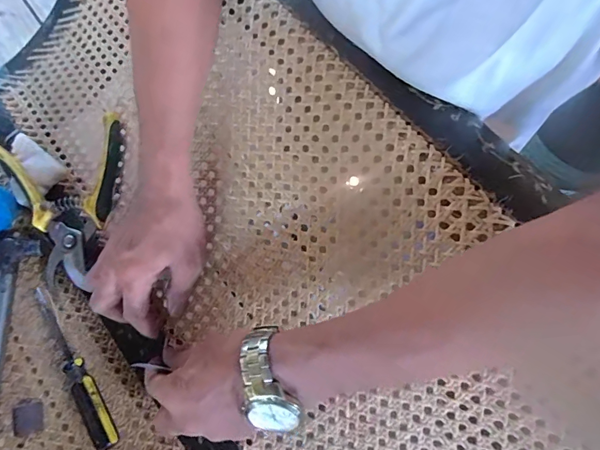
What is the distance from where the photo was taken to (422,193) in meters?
0.339

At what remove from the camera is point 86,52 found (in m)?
0.444

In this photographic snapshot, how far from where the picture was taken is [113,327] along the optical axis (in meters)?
0.386

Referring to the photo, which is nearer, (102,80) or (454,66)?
(454,66)

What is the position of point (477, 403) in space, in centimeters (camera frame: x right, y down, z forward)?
(13.6, 14.0, 32.7)

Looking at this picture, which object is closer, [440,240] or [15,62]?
[440,240]

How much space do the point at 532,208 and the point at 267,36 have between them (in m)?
0.269

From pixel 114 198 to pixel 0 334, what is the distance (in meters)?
0.172

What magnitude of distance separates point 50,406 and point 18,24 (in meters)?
1.609

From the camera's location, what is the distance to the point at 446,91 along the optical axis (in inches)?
13.37

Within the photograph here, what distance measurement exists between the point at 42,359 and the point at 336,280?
0.297 metres

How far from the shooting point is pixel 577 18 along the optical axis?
0.284m

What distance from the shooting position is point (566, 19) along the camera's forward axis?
0.283 m

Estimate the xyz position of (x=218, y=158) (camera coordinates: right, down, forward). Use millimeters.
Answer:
(-81, -65, 385)

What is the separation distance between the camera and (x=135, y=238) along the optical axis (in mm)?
328

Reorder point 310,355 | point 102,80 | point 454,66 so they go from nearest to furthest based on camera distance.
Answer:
point 310,355, point 454,66, point 102,80

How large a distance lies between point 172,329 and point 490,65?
1.166ft

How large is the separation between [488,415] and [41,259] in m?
0.442

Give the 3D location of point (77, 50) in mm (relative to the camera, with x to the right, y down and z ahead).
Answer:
(-265, -207, 451)

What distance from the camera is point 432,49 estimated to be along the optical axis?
0.305m

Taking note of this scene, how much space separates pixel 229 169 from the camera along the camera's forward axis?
0.383 meters

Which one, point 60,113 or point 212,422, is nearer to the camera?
point 212,422

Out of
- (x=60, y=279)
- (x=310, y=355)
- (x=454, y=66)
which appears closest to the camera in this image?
(x=310, y=355)
